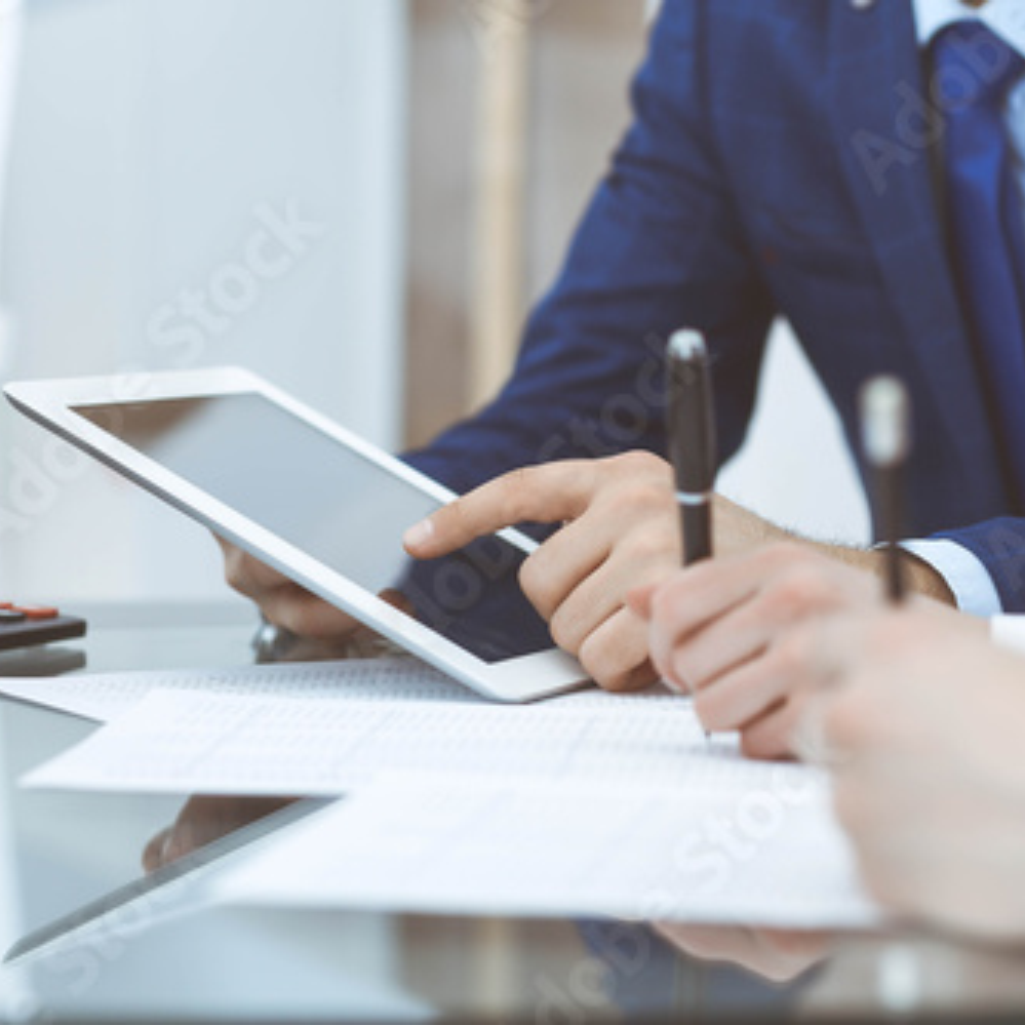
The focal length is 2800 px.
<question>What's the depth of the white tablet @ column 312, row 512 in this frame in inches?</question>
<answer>Close to 40.4 inches.</answer>
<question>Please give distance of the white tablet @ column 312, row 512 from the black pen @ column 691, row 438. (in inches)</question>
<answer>Roughly 8.2 inches.</answer>
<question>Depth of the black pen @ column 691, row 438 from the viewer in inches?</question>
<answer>I'd say 34.1 inches.</answer>
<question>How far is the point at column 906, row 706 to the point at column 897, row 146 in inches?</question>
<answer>My estimate is 29.1 inches.</answer>
